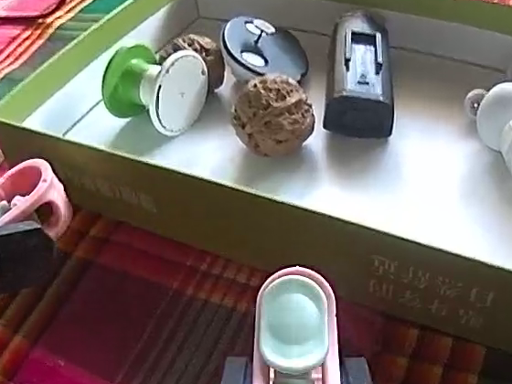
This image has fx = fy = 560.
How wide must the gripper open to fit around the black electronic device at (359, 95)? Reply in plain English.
A gripper closing on the black electronic device at (359, 95) needs an opening of about 0.025 m.

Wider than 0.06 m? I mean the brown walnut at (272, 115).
No.

